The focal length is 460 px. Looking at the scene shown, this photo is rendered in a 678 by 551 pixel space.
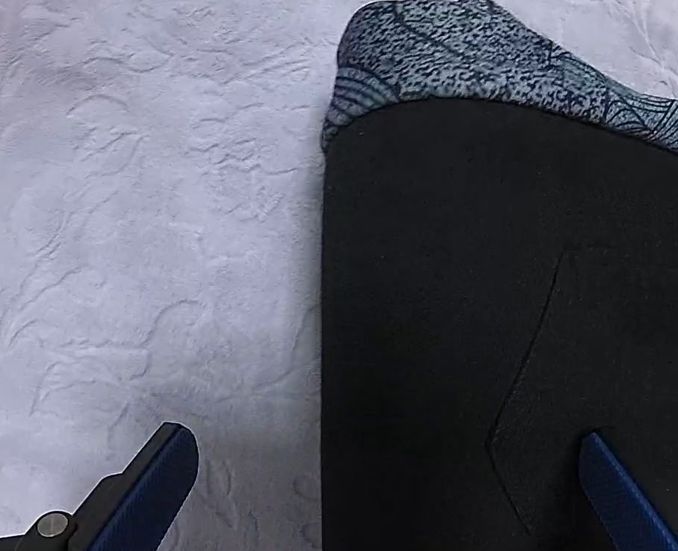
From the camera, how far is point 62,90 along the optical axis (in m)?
0.150

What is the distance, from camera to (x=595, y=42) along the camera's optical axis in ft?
0.561

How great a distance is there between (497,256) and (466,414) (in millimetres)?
43

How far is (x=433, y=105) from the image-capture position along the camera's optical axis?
0.127 m

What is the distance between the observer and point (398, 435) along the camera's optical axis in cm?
10.9

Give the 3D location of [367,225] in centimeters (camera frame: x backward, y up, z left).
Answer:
(-12.3, 1.3, -0.8)

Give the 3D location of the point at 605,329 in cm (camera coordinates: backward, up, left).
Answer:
(-11.6, -1.5, -7.7)

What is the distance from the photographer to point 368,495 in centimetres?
10.8

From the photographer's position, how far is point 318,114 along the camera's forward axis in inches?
6.27

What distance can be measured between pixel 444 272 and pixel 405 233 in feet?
0.048

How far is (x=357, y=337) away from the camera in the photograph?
0.118 metres

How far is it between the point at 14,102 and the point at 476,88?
179mm

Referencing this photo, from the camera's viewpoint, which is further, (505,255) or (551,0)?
(551,0)

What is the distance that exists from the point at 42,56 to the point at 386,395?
0.190 m

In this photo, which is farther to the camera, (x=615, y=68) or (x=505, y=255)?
(x=615, y=68)

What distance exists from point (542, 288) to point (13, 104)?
0.684ft

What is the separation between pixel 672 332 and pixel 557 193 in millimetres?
60

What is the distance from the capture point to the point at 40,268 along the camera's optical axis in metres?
0.143

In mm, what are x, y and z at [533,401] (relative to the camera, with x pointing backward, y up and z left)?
(-110, -33, -51)

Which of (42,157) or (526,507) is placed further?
(42,157)

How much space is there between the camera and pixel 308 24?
16.3cm
